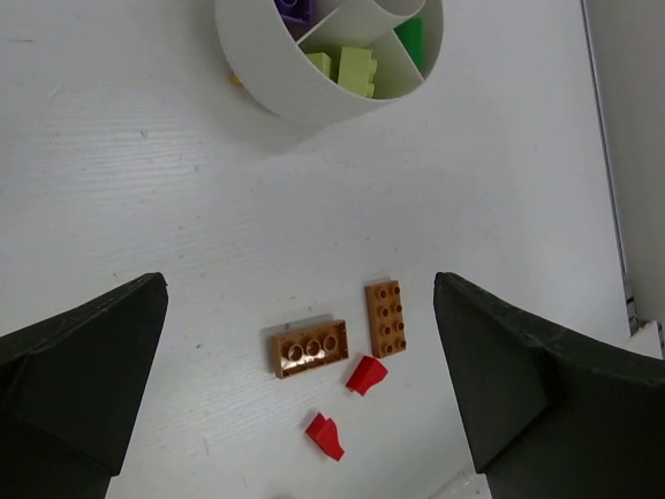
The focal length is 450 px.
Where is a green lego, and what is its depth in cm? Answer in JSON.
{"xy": [359, 66], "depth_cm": 29.1}
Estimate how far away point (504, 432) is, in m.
0.096
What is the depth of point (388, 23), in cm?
27.2
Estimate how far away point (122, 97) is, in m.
0.290
